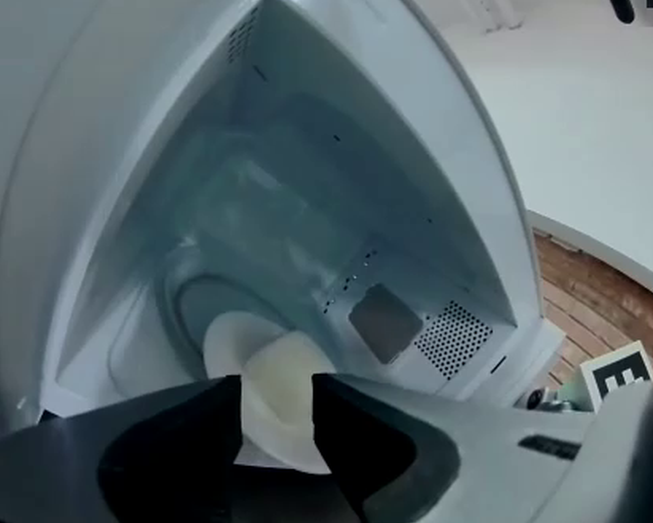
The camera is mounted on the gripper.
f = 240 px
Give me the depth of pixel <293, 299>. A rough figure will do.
381 millimeters.
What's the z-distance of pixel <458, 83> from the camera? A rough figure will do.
77 millimeters.
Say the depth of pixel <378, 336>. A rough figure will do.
307 millimeters.
